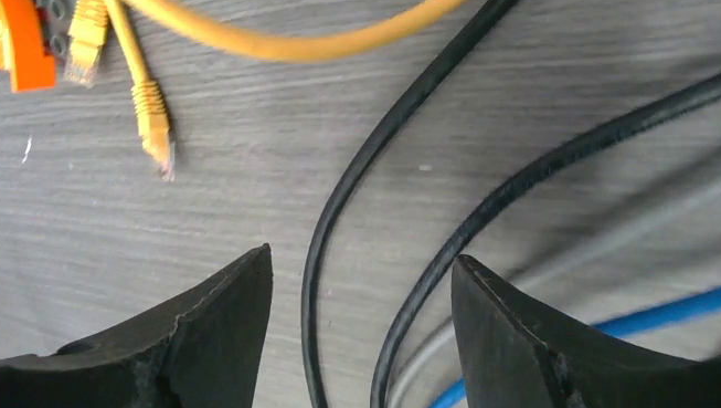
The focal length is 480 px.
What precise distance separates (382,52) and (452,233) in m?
0.067

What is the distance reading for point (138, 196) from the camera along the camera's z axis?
251 millimetres

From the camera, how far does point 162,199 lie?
24.2 centimetres

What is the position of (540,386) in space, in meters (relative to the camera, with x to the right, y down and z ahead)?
(0.026, 0.027, 0.069)

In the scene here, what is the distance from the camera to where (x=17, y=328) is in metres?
0.399

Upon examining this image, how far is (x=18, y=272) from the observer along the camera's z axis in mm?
357

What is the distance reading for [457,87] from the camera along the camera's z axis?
0.150m

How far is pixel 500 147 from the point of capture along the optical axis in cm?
15.0

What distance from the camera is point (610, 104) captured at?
0.131 meters

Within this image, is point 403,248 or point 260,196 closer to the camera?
point 403,248

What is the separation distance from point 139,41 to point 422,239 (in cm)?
15.1

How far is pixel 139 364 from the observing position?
0.216 feet

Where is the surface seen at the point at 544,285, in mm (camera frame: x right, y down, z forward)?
(62, 28, 159)

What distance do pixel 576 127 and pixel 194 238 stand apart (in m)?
0.183

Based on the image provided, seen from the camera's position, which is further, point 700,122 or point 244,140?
point 244,140

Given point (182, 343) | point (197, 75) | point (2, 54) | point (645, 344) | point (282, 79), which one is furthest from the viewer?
point (2, 54)

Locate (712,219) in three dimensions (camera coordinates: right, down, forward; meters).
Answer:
(0.097, 0.004, 0.129)

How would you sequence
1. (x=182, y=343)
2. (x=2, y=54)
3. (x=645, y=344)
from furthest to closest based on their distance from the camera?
(x=2, y=54), (x=645, y=344), (x=182, y=343)

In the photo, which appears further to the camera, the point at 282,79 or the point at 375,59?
the point at 282,79

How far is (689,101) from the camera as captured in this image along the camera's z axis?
0.392ft

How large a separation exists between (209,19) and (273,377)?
17.5 centimetres

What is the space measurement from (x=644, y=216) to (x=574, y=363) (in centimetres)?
9.4

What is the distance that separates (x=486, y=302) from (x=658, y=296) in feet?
0.253
